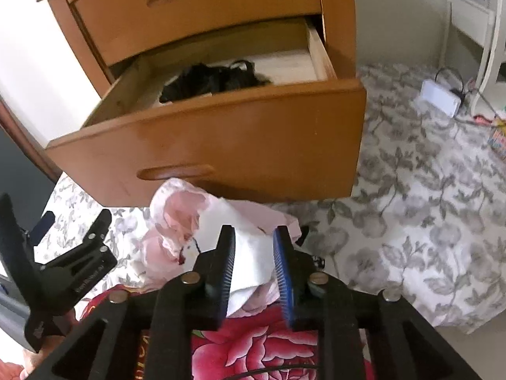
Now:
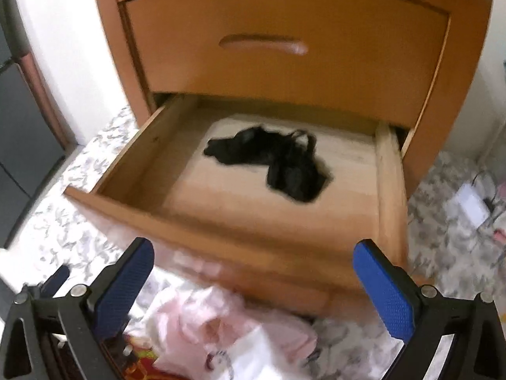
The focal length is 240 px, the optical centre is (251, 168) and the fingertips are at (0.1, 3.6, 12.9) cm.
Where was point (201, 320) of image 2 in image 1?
[163, 205]
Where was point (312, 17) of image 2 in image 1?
out of view
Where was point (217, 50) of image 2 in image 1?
[147, 11]
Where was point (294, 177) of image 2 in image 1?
[233, 84]
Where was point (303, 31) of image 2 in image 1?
out of view
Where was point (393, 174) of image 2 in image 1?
[317, 51]
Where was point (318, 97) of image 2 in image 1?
[232, 16]
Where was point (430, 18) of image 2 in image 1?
out of view
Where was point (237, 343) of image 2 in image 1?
[200, 221]
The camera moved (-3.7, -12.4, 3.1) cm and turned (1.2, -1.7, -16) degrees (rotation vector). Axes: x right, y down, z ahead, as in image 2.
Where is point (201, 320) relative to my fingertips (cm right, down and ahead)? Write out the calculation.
Same point in image 1: (163, 205)
Lens distortion: too large to triangulate
Depth ≈ 18.7 cm
Right of the camera ≈ -4.6 cm
Down from the camera ≈ 14.1 cm
From the fingertips = (right, down, depth) − fingertips = (-4.6, 14.1, 18.7) − (0.1, 3.6, 12.9) = (-4.7, 10.5, 5.8) cm
Is that point where the fingertips would close? no
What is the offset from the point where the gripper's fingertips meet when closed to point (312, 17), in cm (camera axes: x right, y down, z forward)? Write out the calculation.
Same point in image 1: out of view, so can't triangulate
Depth ≈ 19.6 cm
Right of the camera ≈ 5.9 cm
Down from the camera ≈ -14.7 cm
From the fingertips = (right, down, depth) − fingertips = (5.9, -14.7, 19.6) − (0.1, 3.6, 12.9) = (5.8, -18.3, 6.7) cm
Is that point where the fingertips would close? no
